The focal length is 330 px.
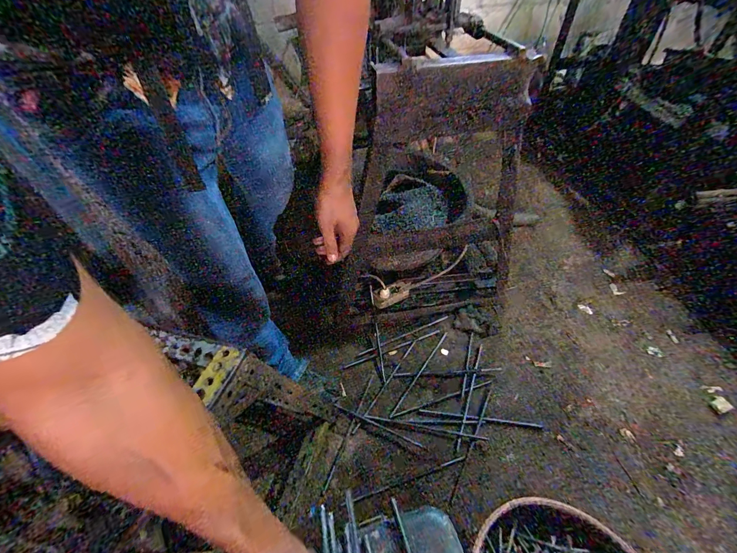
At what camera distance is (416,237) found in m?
1.14

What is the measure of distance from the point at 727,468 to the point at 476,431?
20.91 inches

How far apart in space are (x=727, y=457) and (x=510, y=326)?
0.53m

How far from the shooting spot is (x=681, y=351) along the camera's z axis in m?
0.89

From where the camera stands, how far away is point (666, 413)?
32.78 inches

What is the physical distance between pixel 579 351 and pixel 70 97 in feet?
3.86

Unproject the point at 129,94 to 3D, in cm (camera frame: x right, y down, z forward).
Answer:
(-27.0, -20.6, 37.1)

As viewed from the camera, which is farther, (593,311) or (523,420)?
(593,311)

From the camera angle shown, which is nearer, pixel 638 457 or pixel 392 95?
pixel 638 457

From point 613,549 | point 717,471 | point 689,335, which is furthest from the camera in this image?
point 689,335

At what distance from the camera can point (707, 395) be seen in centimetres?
83.6

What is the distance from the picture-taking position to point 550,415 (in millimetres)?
851

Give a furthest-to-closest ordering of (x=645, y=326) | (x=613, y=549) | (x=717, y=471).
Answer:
(x=645, y=326) → (x=717, y=471) → (x=613, y=549)

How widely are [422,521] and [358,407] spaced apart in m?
0.47

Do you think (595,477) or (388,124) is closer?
(595,477)

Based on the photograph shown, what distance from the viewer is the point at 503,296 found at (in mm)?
1066

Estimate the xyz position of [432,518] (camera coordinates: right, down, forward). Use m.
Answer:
(0.083, 0.311, 0.422)

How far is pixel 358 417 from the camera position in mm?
863

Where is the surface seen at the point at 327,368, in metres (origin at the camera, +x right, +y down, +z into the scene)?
(-0.113, 0.256, 0.910)

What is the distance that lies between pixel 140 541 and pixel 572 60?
2976 millimetres

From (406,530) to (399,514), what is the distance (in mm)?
18

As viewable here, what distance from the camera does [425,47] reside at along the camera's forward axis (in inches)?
29.13

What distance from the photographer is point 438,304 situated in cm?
103.7
